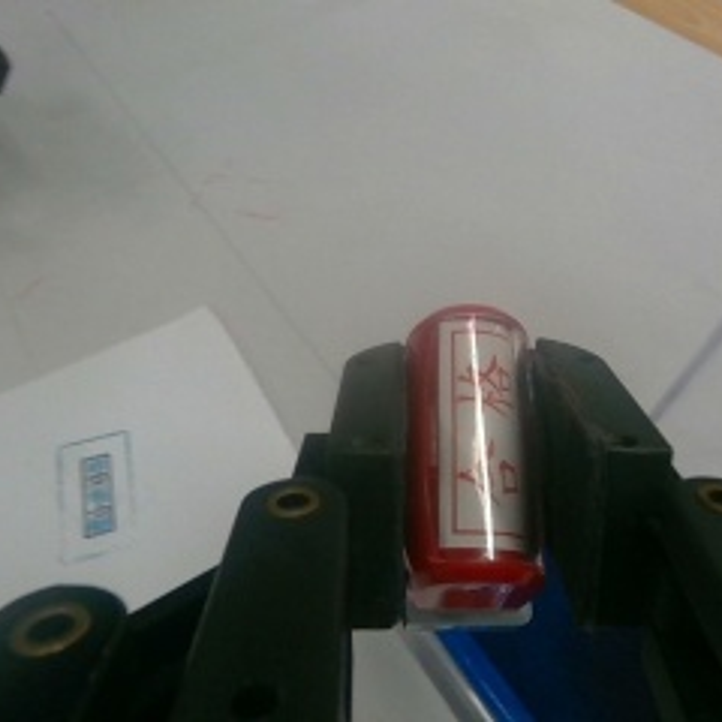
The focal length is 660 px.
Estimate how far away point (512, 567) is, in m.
0.086
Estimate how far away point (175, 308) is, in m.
0.267
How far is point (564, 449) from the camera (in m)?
0.086
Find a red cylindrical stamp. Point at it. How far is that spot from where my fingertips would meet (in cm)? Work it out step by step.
Where the fingertips would meet: at (462, 398), depth: about 11.2 cm
Red cylindrical stamp: at (470, 479), depth: about 9.0 cm
Ahead = object depth - fingertip depth = 9.0 - 11.2 = -2.2 cm
Right of the fingertips: about -0.1 cm
Down from the fingertips: about 1.0 cm
Distance = sqrt(ahead^2 + right^2 + down^2) = sqrt((-2.2)^2 + (-0.1)^2 + 1.0^2) = 2.4 cm
